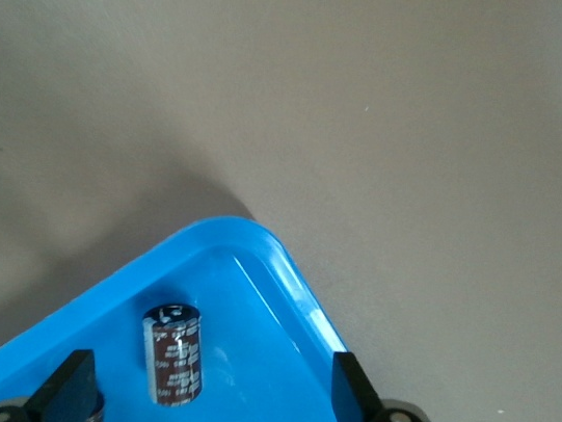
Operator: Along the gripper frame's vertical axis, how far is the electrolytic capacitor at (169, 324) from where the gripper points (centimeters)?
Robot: 0.7 up
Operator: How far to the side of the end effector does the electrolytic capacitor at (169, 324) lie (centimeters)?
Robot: 2.5 left
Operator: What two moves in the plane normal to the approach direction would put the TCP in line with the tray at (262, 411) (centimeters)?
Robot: 2.5 right, 6.4 down
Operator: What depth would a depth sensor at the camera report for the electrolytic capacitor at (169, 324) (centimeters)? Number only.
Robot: 20.2
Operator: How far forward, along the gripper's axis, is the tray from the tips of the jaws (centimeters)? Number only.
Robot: 8.2
